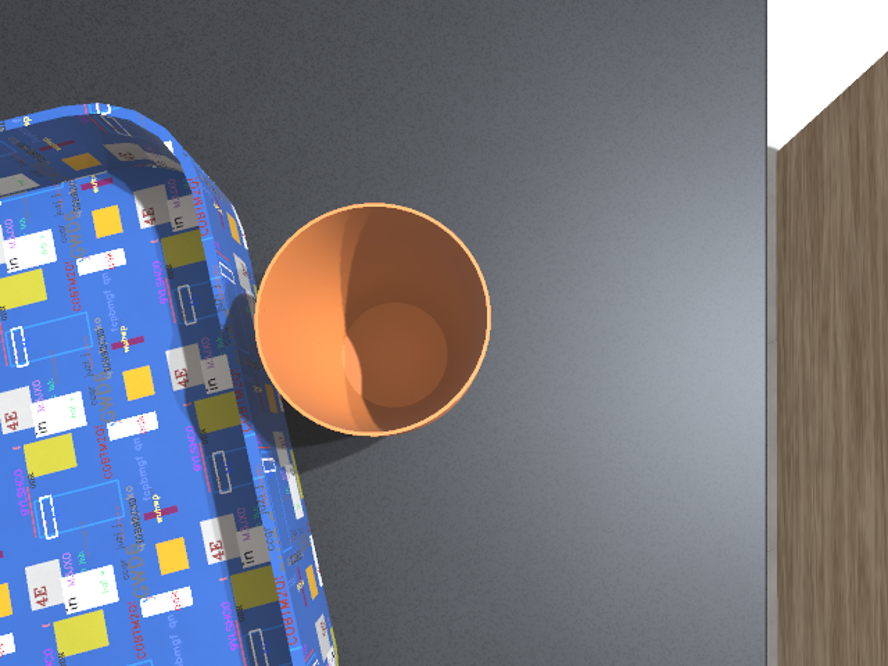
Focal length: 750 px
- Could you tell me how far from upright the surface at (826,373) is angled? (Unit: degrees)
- 0 deg
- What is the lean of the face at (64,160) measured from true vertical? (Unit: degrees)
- 0 deg
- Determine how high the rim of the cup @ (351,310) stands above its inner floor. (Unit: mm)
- 114 millimetres
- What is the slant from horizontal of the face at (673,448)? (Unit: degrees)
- 0 deg
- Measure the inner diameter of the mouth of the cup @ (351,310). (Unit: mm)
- 87 millimetres
